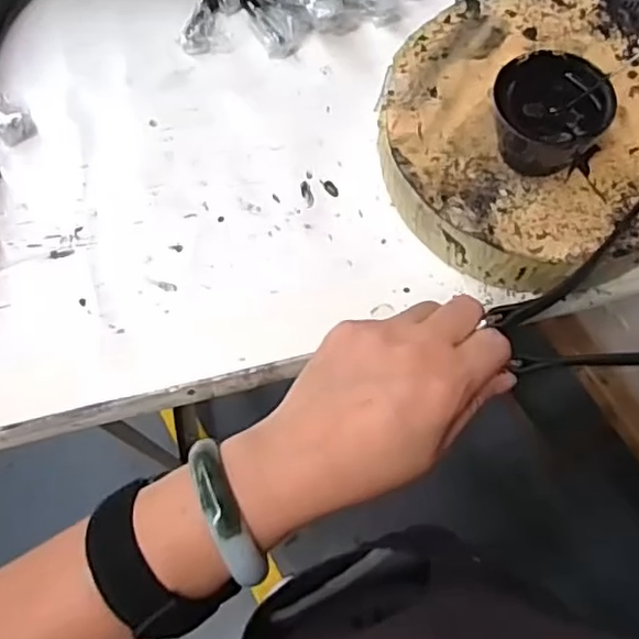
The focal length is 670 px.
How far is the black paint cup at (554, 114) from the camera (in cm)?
38.5
